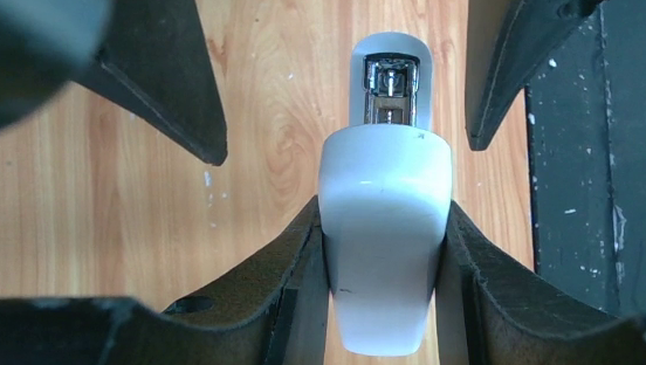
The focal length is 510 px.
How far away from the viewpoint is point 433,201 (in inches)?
3.93

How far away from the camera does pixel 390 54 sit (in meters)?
0.144

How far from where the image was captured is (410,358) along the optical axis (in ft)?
1.073

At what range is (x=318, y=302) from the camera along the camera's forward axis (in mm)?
111

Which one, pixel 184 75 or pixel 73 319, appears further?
pixel 184 75

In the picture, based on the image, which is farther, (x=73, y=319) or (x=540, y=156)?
(x=540, y=156)

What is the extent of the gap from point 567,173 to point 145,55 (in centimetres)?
30.4

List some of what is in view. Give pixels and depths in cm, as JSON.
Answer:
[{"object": "metal channel", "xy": [391, 91], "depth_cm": 14.6}]

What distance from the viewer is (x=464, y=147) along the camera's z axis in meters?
0.330

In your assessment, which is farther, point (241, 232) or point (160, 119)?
point (241, 232)

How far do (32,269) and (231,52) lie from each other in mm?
159

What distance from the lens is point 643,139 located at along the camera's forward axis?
346 mm

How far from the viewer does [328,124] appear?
31.6 cm

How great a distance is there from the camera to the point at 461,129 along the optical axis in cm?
33.0

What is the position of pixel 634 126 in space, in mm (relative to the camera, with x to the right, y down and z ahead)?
(230, -41, 345)

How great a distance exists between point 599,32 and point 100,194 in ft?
1.137

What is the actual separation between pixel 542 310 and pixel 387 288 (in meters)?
0.059

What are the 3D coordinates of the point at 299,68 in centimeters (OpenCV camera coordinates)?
(-1.4, -7.1, 31.2)
